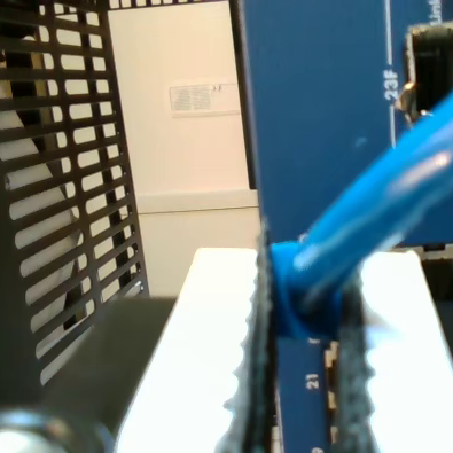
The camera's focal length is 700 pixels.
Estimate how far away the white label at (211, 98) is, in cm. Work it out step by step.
Actual size ≈ 22.9 cm
Edge pixels: (169, 100), (238, 98)
Size in the image = √((238 - 169)² + (100 - 98)²) = 69 px
Depth = focal length × actual size / size in the image = 700 × 22.9 / 69 = 232.3 cm
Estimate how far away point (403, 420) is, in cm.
7.1
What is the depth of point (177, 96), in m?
2.294
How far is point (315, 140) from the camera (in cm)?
11.0
